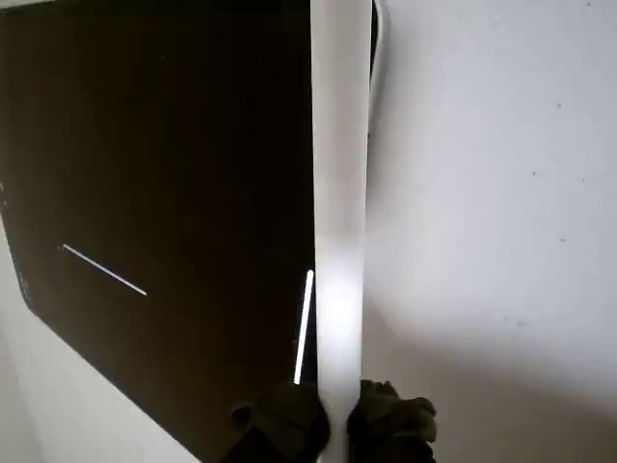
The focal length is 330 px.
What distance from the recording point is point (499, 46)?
0.310ft

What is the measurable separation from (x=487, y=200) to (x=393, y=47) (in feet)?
0.19

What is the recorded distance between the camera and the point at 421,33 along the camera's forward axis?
104 mm

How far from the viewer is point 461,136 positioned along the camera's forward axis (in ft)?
0.35

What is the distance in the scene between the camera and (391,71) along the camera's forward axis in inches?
4.41

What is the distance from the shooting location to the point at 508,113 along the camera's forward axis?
0.10 metres

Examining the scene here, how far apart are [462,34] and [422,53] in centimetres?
1.1

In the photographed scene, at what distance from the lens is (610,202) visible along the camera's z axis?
9.1cm

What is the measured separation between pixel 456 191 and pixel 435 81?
0.04m

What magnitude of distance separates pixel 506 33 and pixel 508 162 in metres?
0.04

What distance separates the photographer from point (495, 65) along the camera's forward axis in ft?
0.32

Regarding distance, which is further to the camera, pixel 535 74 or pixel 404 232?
pixel 404 232

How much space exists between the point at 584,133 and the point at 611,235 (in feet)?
0.10

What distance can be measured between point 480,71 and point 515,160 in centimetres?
2.8

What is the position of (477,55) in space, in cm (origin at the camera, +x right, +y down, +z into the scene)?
(5.8, -5.8, 9.8)

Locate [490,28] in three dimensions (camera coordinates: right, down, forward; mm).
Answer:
(59, -64, 94)

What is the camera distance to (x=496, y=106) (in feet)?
0.33

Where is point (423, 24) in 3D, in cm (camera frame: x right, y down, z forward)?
(4.4, -7.0, 10.3)

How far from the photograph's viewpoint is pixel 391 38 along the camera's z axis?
109mm
